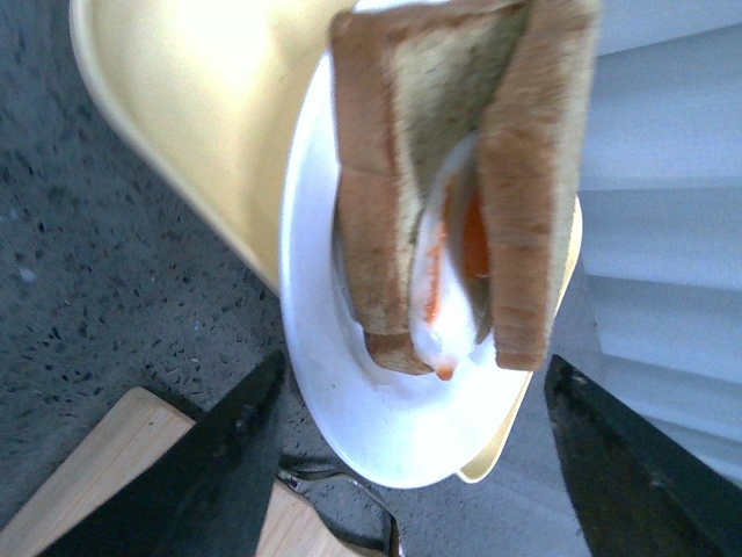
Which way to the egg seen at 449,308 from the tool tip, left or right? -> Right, that's it.
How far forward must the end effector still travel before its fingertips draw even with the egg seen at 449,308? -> 5.3 centimetres or so.
